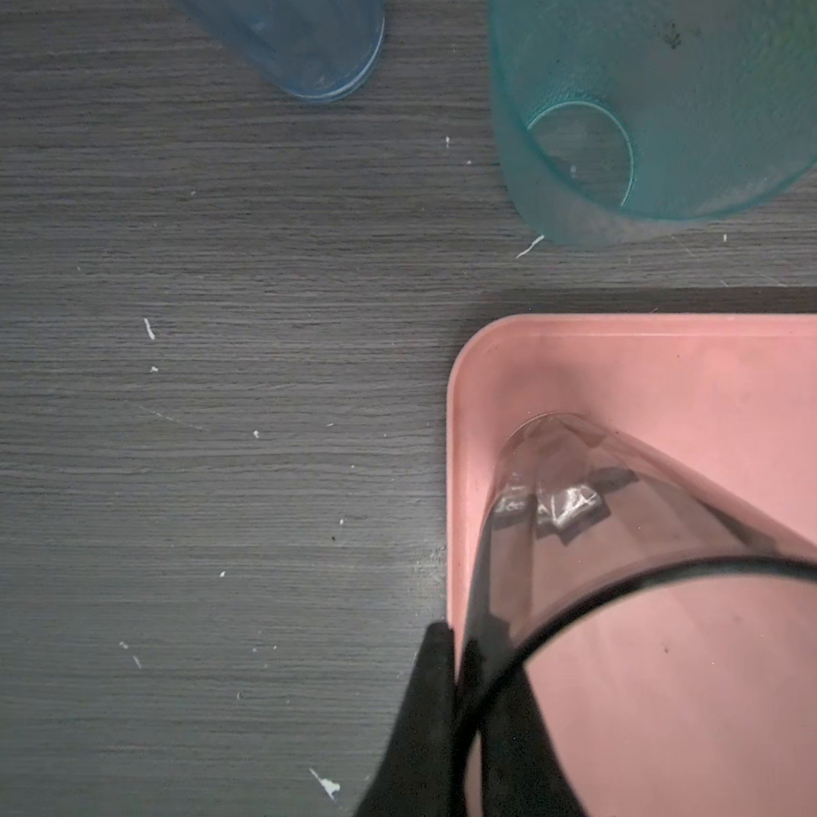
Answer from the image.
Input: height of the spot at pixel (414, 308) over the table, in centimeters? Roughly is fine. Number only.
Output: 0
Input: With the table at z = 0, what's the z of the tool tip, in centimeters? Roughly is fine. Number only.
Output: 13
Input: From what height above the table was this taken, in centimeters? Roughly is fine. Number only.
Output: 22
